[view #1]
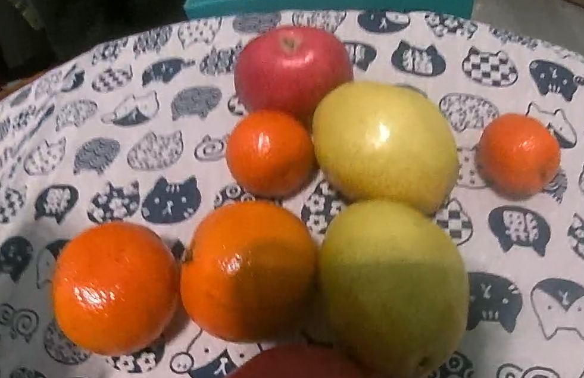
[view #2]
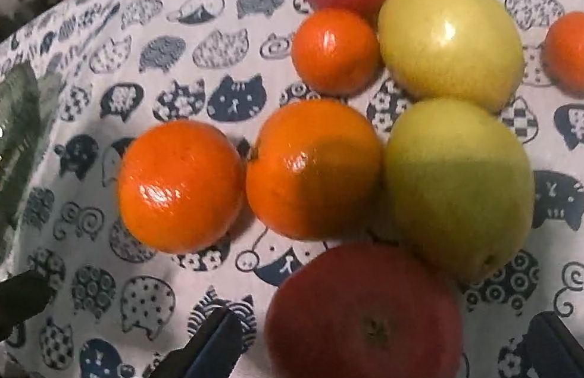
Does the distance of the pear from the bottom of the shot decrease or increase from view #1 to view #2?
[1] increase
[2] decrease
1
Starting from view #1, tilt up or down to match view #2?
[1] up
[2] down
2
